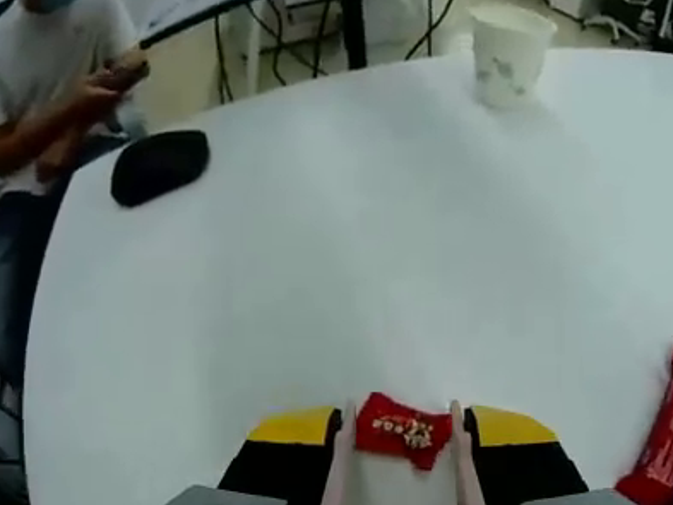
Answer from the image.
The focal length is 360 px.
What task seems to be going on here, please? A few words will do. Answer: Gripping a small red packet
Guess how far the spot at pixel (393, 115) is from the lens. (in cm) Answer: 29.1
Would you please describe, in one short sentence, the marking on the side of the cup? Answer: The cup has a faint, greyish printed design on its pale side.
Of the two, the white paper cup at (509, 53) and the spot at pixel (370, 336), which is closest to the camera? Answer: spot at pixel (370, 336)
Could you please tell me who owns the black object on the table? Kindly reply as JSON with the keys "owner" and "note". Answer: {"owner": null, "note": "The photo can't show who owns the black object."}
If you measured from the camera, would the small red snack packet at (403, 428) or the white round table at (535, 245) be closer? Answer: small red snack packet
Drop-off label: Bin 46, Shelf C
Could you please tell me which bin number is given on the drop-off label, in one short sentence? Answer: The label gives bin 46.
